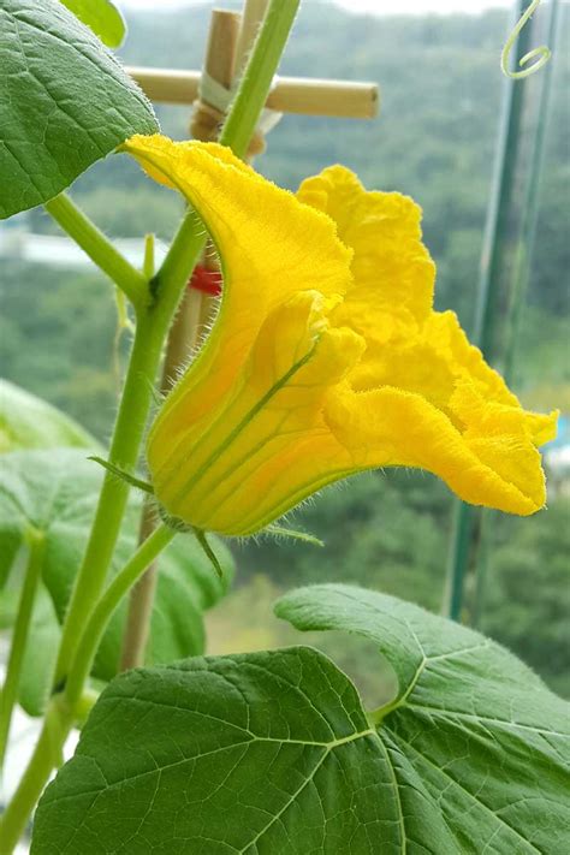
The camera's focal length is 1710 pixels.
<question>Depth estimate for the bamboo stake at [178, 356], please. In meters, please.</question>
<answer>0.548 m</answer>
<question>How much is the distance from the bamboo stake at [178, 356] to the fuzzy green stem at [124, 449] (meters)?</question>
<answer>0.060 m</answer>
